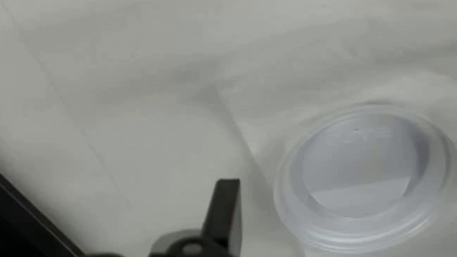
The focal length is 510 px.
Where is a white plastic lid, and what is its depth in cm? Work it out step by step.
Pixel: (367, 178)
Opposite edges: (303, 241), (425, 119)
Apparent size = √((425 − 303)² + (241 − 119)²) = 173 px
Actual size ≈ 9.0 cm
Depth = focal length × actual size / apparent size = 510 × 9.0 / 173 = 26.5 cm
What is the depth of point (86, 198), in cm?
26.3
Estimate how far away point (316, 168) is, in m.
0.263
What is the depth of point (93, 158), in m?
0.250
